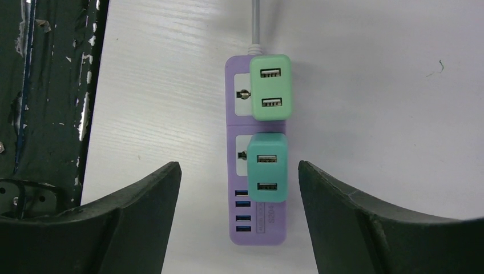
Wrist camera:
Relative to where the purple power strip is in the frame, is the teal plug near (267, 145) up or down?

up

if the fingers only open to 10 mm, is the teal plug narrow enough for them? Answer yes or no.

No

